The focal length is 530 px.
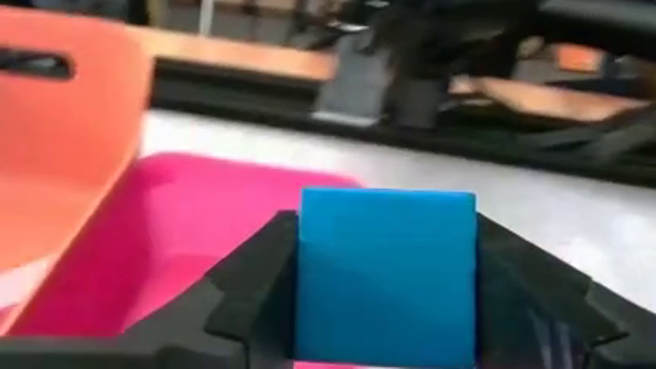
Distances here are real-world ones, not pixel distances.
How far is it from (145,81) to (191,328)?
239 millimetres

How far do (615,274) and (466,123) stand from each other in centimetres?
16.9

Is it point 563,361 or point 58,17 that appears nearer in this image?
point 563,361

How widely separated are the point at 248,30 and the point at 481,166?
2674mm

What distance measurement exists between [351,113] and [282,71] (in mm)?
128

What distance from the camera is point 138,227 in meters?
0.289

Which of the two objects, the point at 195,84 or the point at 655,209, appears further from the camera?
the point at 195,84

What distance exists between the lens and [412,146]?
44.3cm

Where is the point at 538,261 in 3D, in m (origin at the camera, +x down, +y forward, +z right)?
(0.012, 0.082, 0.032)

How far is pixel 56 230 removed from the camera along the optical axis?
0.322 metres

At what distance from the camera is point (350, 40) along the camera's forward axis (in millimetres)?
575

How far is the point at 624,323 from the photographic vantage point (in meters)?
0.064

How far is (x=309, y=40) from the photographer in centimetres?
288.4

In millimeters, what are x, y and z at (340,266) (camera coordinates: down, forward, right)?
(14, 90, 2)

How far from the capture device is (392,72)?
43.6 cm

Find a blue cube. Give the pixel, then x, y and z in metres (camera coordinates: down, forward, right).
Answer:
[386, 277], at (0.015, 0.090, 0.010)

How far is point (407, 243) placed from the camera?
90 millimetres

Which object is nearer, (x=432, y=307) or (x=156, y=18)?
(x=432, y=307)
